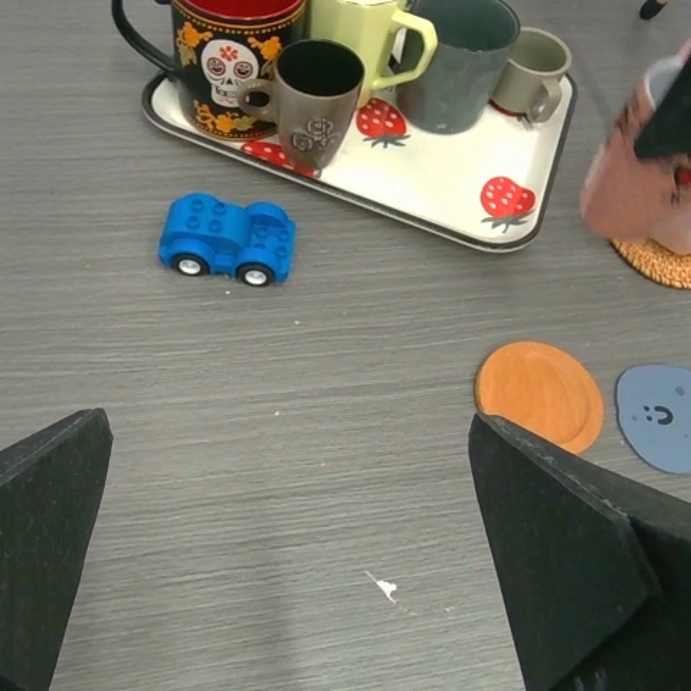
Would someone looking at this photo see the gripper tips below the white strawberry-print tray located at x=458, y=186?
Yes.
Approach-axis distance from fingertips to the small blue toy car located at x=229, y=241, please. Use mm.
Approximately 256mm.
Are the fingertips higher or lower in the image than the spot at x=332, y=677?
In the image, the fingertips appear higher than the spot at x=332, y=677.
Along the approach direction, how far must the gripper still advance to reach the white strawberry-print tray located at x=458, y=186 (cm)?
Looks like 36cm.
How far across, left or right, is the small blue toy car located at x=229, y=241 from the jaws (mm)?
About 45mm to the left.
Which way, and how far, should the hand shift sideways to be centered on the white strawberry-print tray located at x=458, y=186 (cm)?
Should be 14cm to the right.
